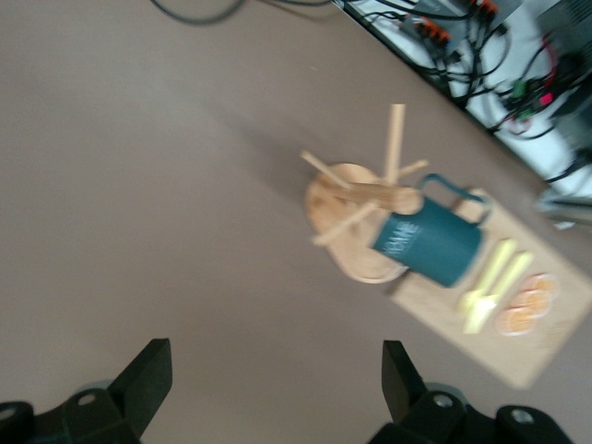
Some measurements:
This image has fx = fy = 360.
how far is the rack seen at (356, 217) in front of gripper along the direction its pointing
A: 23.7 cm B: 14.2 cm
A
Where does the cup seen at (429, 243) sit, left or right, with respect to the gripper?
A: right B: left
A
How far do I need to slide sideways to line up with the rack seen at (356, 217)?
A: 7.3 cm to the left B: 7.3 cm to the right
B
What's the remaining forward stroke to the cup seen at (429, 243)?
A: 18.6 cm B: 34.3 cm
A
wrist camera: gripper needs up or down to point at the cup seen at (429, 243)?
A: down B: up
B
